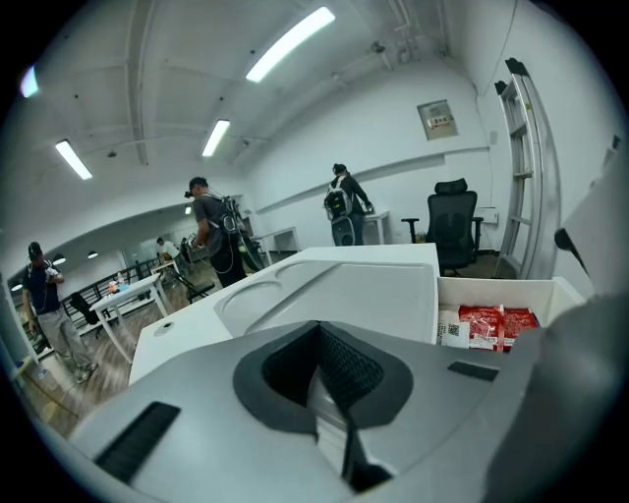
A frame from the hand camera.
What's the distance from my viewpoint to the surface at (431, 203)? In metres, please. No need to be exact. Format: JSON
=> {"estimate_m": 1.33}
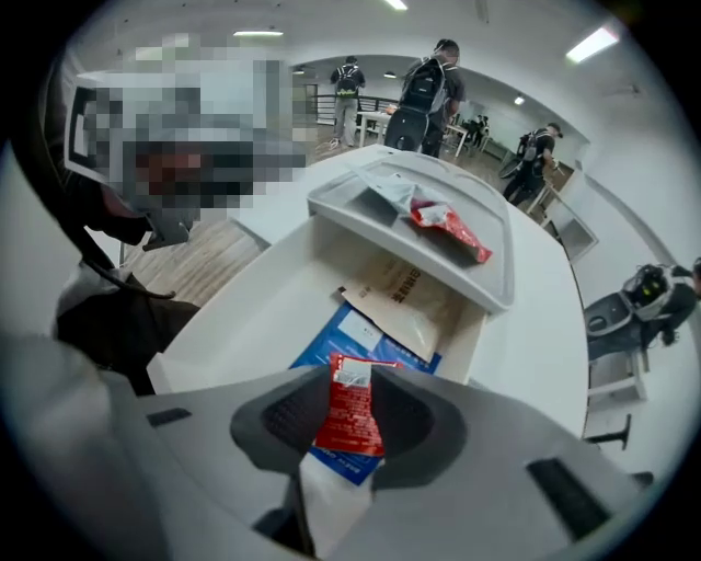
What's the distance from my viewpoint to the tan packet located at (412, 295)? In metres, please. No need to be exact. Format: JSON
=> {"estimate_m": 0.16}
